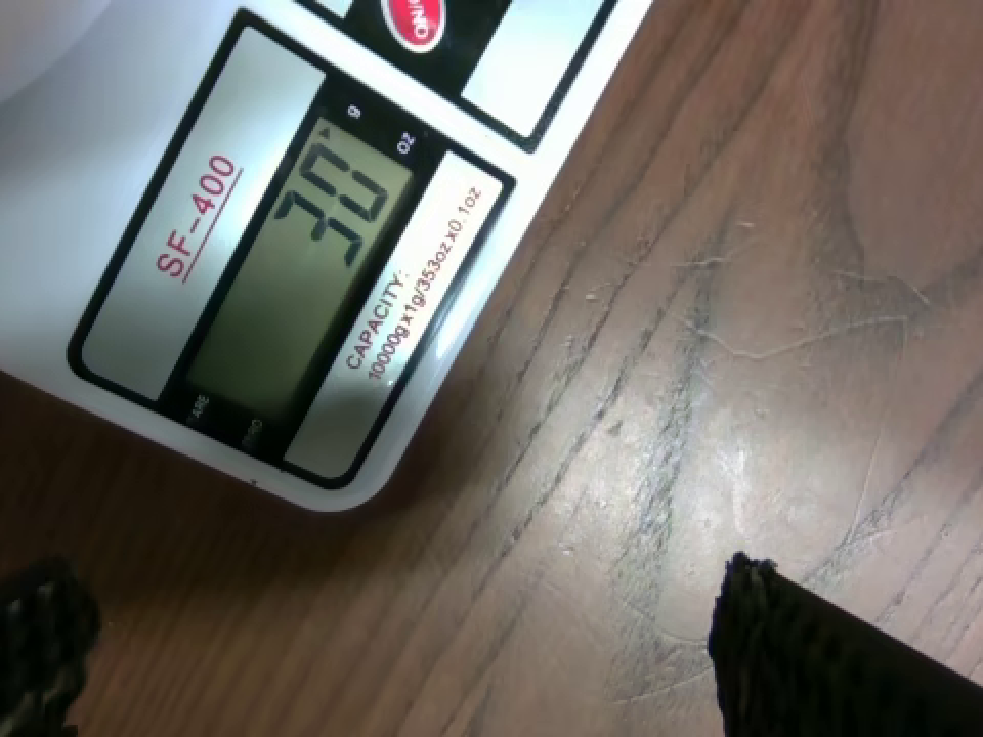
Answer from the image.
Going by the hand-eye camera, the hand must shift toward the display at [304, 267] up.
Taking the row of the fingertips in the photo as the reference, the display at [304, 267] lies above it.
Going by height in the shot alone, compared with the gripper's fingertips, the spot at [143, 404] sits higher.
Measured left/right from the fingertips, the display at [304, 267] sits 0.7 in to the left.
